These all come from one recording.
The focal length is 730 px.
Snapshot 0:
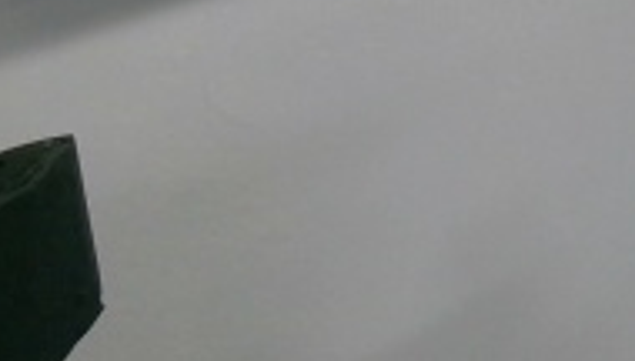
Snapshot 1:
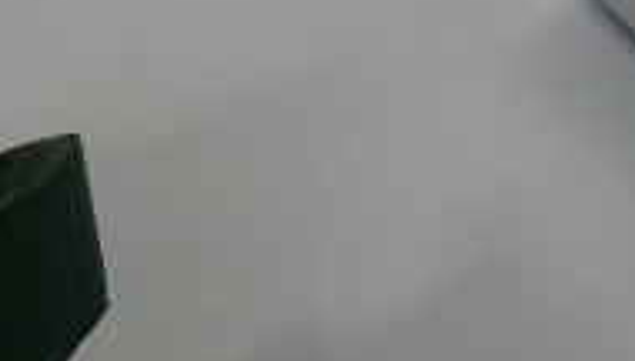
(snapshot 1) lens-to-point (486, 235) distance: 165mm
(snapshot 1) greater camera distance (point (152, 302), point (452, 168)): point (452, 168)
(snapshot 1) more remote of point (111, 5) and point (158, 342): point (111, 5)
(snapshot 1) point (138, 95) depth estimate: 179mm
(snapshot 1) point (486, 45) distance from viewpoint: 200mm
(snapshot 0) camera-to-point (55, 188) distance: 90mm
